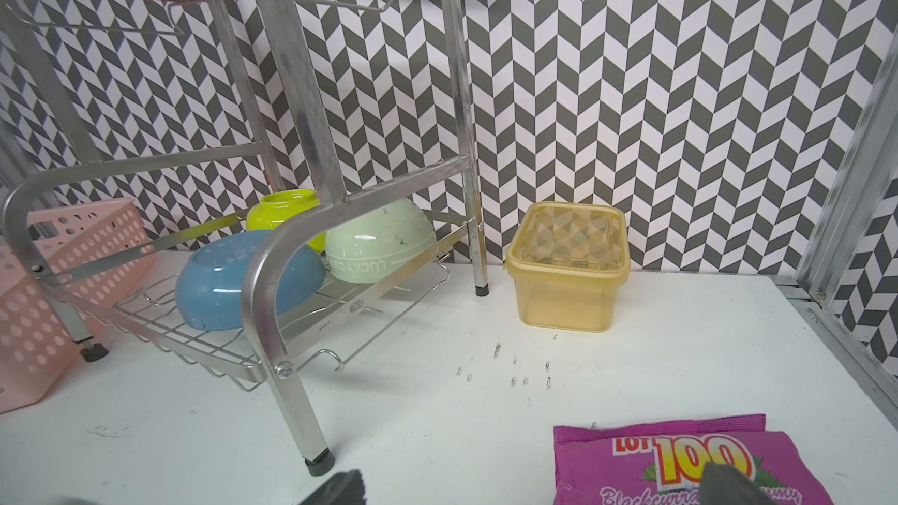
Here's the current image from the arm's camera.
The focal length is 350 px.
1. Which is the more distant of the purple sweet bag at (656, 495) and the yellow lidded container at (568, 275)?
the yellow lidded container
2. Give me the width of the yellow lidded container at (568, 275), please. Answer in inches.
4.3 inches
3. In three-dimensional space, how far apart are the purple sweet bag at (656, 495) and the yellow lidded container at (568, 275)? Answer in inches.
6.7 inches
